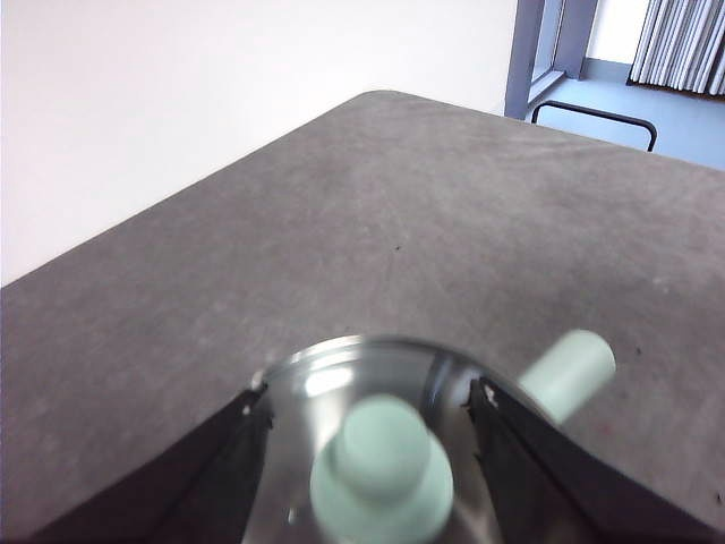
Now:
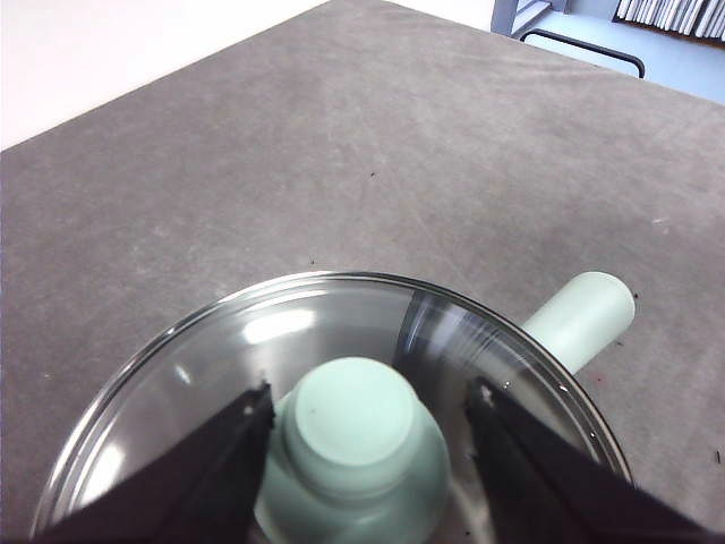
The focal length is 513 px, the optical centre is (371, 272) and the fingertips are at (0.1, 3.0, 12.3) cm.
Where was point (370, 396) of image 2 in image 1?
[395, 426]
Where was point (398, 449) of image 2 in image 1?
[415, 463]
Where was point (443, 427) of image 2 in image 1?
[450, 458]
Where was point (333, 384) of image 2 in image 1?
[370, 418]
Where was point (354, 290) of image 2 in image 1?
[383, 353]
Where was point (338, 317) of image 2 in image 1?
[372, 374]
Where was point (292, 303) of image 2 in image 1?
[337, 364]
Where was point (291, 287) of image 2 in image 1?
[331, 350]
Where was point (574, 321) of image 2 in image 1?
[562, 374]
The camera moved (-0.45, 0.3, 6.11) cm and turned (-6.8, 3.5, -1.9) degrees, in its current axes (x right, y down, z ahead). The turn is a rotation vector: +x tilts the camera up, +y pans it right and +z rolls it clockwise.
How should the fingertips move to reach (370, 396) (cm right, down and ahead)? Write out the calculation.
Match in image 1: (395, 426)
Lens distortion: small
Corrected for the turn = (395, 426) rotated by (6.8, -3.5, 1.9) degrees = (359, 362)
Parallax in y = 362 − 396 = -34 px
Pixels from centre = 362 − 272 = 90 px
Depth = (focal length × move down − pixels from centre × move ahead) ÷ parallax = (513 × 0.3 − 90 × 6.11) ÷ (-34) = (153.9 − 549.9) ÷ (-34) = -396 ÷ (-34) = 11.6 cm
Right of the camera = (x − centre x) × depth ÷ focal length = (370 − 371) × 11.6 ÷ 513 = 0.0 cm
Down from the camera = (y − centre y) × depth ÷ focal length = (396 − 272) × 11.6 ÷ 513 = 2.8 cm
From the fingertips = (right, down, depth) − fingertips = (0.0, 2.8, 11.6) − (0.1, 3.0, 12.3) = (-0.1, -0.2, -0.7) cm
Between the fingers? yes
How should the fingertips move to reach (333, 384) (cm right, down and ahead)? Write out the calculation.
Match in image 1: (370, 418)
Lens distortion: small
Corrected for the turn = (370, 418) rotated by (6.8, -3.5, 1.9) degrees = (335, 354)
Parallax in y = 354 − 384 = -30 px
Pixels from centre = 354 − 272 = 82 px
Depth = (focal length × move down − pixels from centre × move ahead) ÷ parallax = (513 × 0.3 − 82 × 6.11) ÷ (-30) = (153.9 − 501.02) ÷ (-30) = -347.12 ÷ (-30) = 11.6 cm
Right of the camera = (x − centre x) × depth ÷ focal length = (333 − 371) × 11.6 ÷ 513 = -0.9 cm
Down from the camera = (y − centre y) × depth ÷ focal length = (384 − 272) × 11.6 ÷ 513 = 2.5 cm
From the fingertips = (right, down, depth) − fingertips = (-0.9, 2.5, 11.6) − (0.1, 3.0, 12.3) = (-1.0, -0.5, -0.7) cm
Between the fingers? yes
